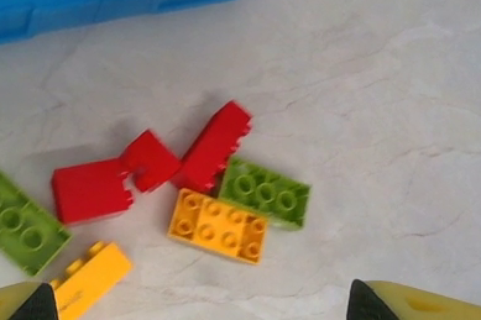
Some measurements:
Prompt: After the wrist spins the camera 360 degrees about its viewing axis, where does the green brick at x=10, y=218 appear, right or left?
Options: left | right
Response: left

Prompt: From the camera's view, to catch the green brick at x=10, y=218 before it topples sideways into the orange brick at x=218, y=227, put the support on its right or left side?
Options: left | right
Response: right

